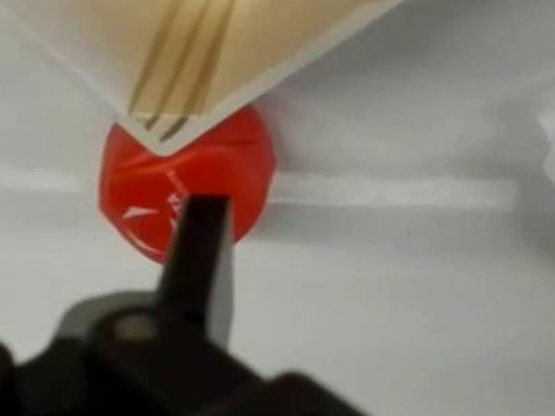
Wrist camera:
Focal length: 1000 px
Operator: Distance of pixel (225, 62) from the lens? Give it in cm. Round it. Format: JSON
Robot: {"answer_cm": 27}
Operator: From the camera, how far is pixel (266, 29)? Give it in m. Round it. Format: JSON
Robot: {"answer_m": 0.27}
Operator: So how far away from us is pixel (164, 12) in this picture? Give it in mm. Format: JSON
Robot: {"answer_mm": 295}
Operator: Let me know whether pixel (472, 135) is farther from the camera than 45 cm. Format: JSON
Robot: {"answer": false}
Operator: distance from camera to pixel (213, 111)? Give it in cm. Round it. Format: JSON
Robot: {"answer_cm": 26}
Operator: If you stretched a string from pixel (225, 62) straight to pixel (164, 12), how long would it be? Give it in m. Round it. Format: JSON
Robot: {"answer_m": 0.03}
